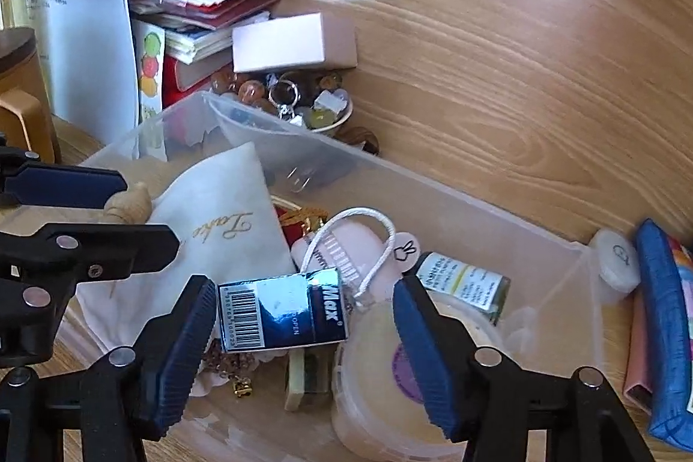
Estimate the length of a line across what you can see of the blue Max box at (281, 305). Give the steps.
True size ≈ 2.7 cm
Opposite edges: (277, 277), (288, 348)
Size in the image = √((288 − 277)² + (348 − 277)²) = 72 px
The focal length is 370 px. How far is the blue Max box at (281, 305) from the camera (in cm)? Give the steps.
Depth = focal length × true size / size in the image = 370 × 2.7 / 72 = 13.9 cm
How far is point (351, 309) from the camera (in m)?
0.138
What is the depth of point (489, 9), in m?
0.224
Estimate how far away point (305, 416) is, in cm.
15.8
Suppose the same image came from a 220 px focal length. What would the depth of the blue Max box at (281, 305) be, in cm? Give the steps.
Depth = focal length × true size / size in the image = 220 × 2.7 / 72 = 8.2 cm
